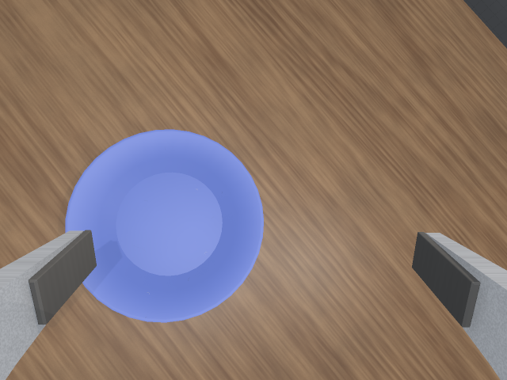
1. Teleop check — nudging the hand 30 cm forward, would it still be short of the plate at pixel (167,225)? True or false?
false
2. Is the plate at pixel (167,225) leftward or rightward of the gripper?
left
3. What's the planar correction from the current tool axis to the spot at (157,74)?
10.4 cm to the left / 5.3 cm up
